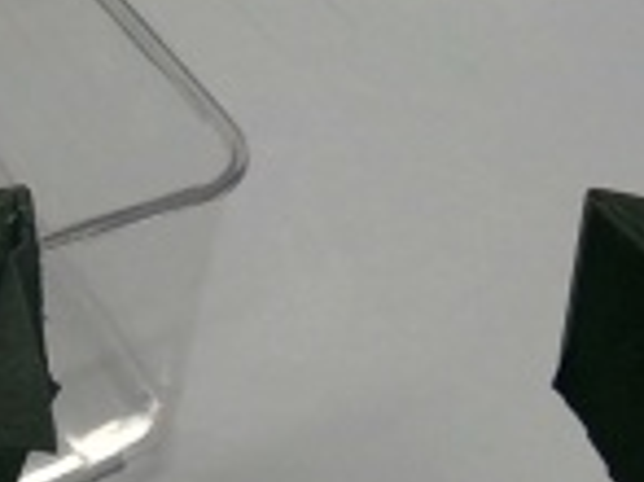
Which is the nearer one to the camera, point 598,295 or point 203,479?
point 598,295

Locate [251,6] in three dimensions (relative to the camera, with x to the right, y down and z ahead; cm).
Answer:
(-2.2, -7.3, 30.4)

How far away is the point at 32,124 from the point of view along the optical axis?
24.5 cm

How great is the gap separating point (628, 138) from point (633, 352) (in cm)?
21.9

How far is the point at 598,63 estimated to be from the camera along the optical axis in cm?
32.8

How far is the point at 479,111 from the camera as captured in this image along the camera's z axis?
0.294 m

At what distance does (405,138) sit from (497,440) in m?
0.100

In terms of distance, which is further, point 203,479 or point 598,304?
point 203,479

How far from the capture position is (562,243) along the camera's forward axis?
262 mm

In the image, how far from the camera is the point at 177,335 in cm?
15.8

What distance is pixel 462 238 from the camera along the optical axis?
0.832 ft

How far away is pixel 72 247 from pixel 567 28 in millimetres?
261

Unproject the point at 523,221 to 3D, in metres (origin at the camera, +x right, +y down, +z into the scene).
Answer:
(0.054, -0.005, 0.265)

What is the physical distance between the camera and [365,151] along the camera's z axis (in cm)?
26.9

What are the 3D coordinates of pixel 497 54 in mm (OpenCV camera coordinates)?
(56, -60, 318)

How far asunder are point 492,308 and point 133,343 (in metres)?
0.113

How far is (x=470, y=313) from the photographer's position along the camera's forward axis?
0.236 m

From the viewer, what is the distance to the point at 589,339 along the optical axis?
0.348 ft

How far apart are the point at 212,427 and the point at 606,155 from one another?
15.9 cm
